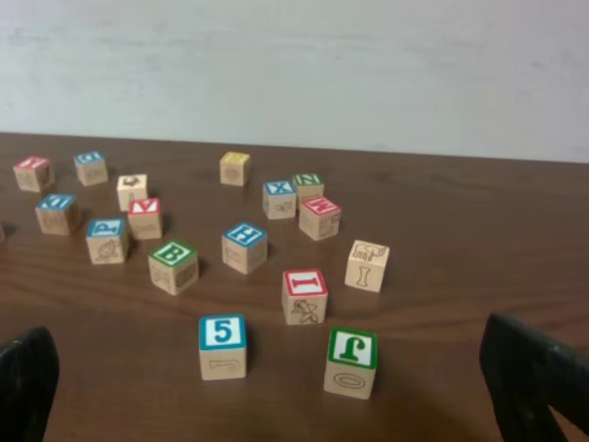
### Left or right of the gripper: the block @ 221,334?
left

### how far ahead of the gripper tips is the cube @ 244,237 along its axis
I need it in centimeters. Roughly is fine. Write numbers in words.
twenty-five centimetres

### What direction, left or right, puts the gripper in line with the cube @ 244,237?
left

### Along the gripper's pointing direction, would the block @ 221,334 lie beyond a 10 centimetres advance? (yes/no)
yes

